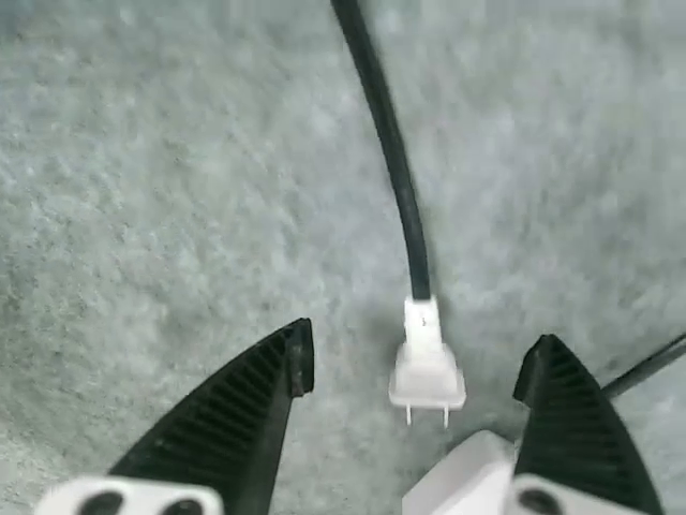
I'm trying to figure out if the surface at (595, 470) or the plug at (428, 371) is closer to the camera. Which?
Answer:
surface at (595, 470)
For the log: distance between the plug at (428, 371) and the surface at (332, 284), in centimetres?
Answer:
4.3
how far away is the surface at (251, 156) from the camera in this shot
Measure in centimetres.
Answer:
13.6
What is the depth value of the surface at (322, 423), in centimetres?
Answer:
18.3
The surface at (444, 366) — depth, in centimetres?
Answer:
15.6
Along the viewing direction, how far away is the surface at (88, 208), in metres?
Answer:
0.153
